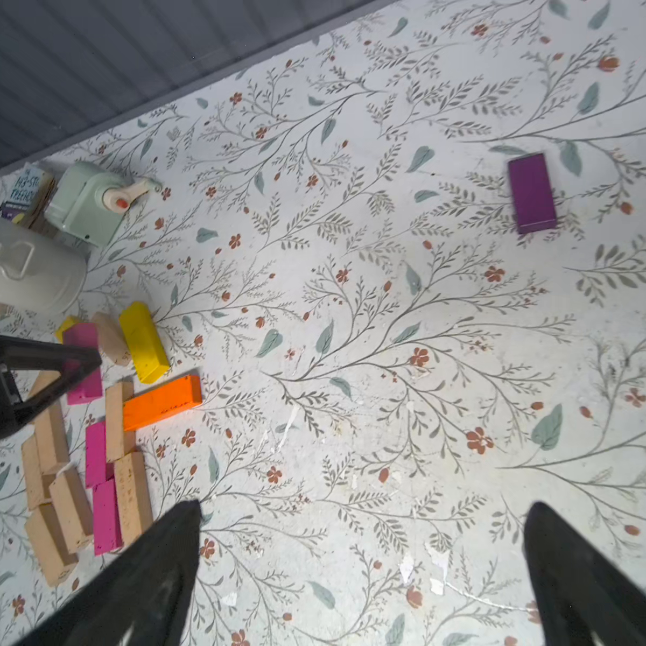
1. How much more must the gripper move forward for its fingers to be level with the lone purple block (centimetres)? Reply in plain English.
24.8cm more.
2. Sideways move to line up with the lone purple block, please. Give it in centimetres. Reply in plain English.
13.6cm to the right, roughly.
